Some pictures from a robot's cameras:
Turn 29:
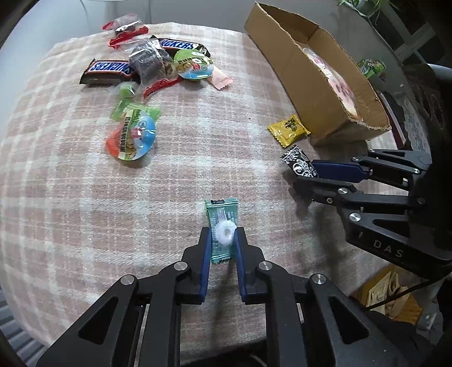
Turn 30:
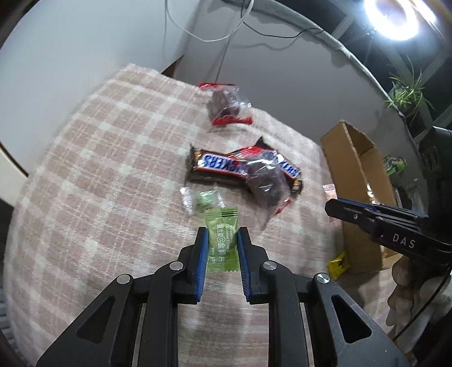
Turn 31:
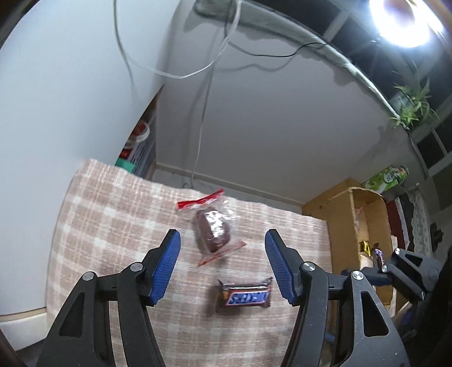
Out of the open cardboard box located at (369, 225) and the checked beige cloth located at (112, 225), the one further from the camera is the open cardboard box.
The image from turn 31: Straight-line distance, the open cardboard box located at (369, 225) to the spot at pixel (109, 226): 48 cm.
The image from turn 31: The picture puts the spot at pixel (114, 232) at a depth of 16 cm.
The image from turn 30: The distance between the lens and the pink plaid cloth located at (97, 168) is 13 cm.
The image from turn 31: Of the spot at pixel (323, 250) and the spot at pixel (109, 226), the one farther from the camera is the spot at pixel (323, 250).
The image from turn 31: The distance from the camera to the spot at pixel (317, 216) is 98 cm.
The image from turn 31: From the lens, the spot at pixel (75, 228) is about 14 cm away.
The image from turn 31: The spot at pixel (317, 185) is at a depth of 91 cm.
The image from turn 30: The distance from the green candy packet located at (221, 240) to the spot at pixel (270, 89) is 64 cm.
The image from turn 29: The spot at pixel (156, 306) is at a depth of 5 cm.
